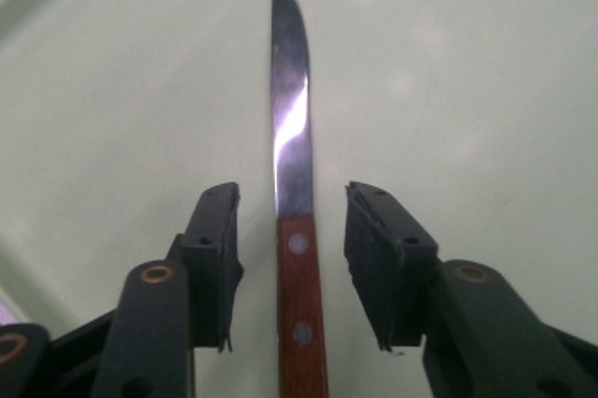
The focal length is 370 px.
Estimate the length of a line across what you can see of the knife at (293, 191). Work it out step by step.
Actual size: about 1.3 cm
Endpoints: (275, 193), (312, 191)
Apparent size = sqrt((312 - 275)^2 + (193 - 191)^2) = 37 px
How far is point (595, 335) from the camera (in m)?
0.120
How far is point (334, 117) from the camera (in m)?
0.141
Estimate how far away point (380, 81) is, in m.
0.145
